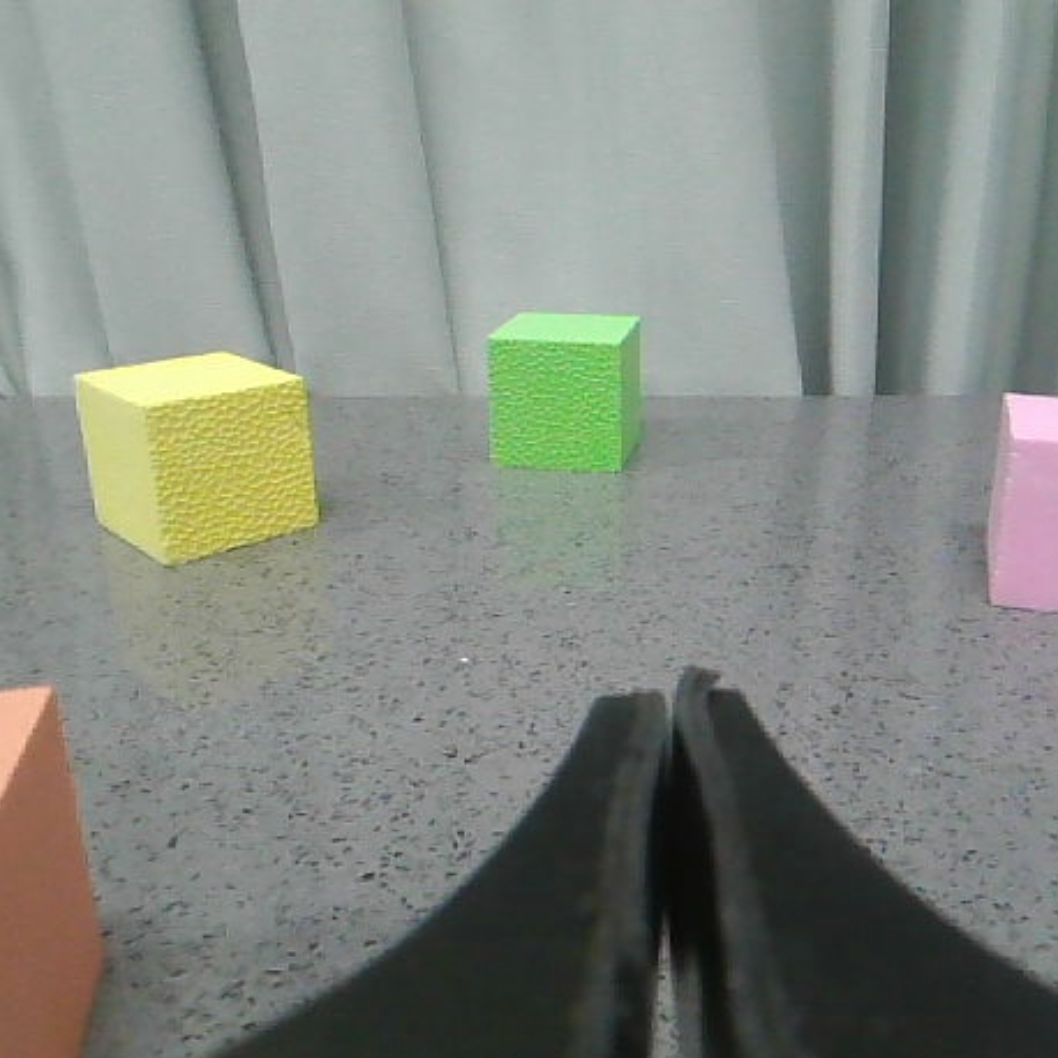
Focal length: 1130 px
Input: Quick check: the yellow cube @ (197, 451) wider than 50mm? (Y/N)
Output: Y
